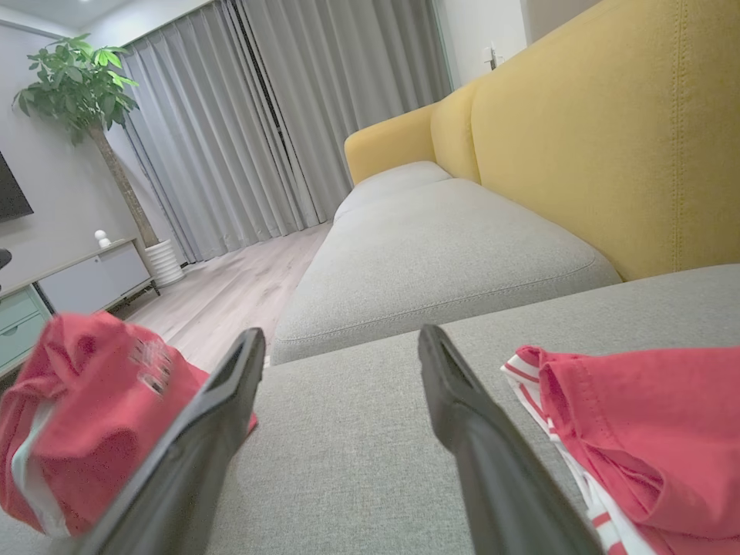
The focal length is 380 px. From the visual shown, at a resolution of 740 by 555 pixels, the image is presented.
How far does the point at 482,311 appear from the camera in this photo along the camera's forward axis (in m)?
0.560

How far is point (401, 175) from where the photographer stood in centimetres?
214.7

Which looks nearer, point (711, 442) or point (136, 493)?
point (136, 493)

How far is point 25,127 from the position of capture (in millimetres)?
2502

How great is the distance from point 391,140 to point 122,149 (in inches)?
100.57

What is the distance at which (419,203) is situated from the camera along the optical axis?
1.138 metres

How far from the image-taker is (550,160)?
78.5 centimetres

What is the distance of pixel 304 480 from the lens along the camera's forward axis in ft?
0.807

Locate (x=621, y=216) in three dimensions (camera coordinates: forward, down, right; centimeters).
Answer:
(57.5, -8.7, 35.8)

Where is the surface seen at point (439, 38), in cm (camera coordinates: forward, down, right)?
(328.9, -195.6, 56.3)

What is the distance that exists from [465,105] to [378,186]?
63.0cm

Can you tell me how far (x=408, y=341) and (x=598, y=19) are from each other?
557mm

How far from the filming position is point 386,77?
3.387 m

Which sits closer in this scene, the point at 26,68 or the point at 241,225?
the point at 26,68

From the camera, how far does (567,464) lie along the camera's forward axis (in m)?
0.214

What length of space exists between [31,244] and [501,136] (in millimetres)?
2869

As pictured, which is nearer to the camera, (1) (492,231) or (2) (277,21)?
(1) (492,231)

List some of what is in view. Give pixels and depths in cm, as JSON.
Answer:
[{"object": "garment", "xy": [89, 416], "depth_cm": 22.3}]
